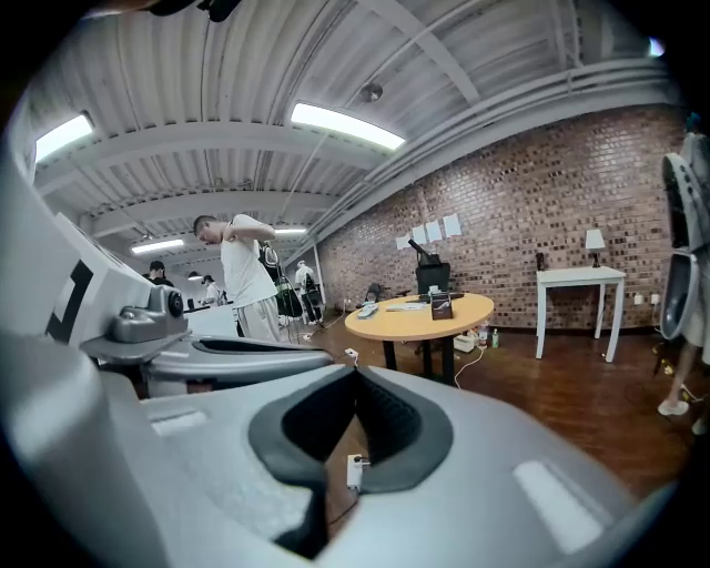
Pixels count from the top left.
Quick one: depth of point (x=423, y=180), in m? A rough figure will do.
Approximately 2.31 m.
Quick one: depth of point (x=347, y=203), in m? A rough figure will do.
Approximately 3.37 m.
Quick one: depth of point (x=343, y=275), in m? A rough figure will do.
Approximately 4.57 m.
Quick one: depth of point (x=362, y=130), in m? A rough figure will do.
Approximately 1.32 m.
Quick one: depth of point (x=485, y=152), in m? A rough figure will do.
Approximately 1.50 m.
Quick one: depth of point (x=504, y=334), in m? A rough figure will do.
Approximately 1.66 m.
